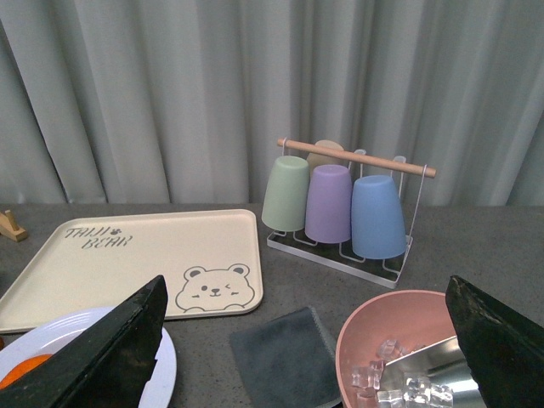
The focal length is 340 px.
<question>Taking min over x of the image's centre point and the plate located at 52,336, which would be picked, the centre or the object?</question>
<answer>the object</answer>
<question>Once the photo is flipped top to bottom, which side of the frame holds the plate located at 52,336, left or right?</question>
<answer>left</answer>
